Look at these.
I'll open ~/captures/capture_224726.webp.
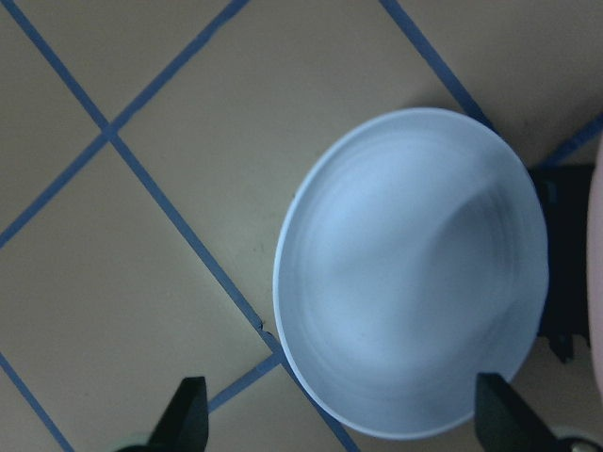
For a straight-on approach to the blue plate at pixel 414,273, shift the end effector 6.6 cm to the right and 0.6 cm up.
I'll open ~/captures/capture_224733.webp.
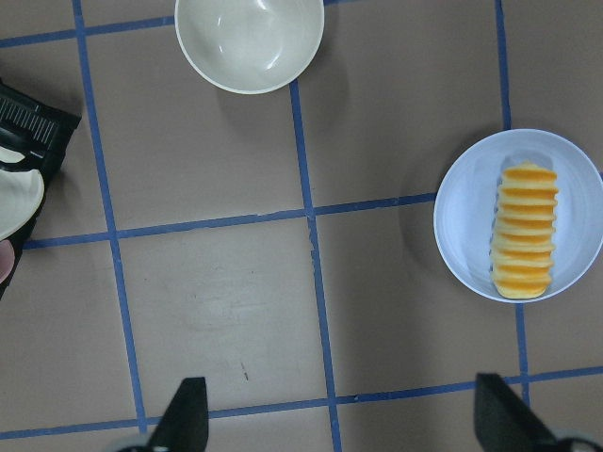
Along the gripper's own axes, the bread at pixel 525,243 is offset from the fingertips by 22.9 cm to the right, 0.4 cm up and 32.5 cm forward.
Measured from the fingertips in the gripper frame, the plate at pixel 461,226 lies 17.3 cm to the right, 1.8 cm up and 36.8 cm forward.
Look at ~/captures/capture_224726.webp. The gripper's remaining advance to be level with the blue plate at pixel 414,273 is 15.9 cm.
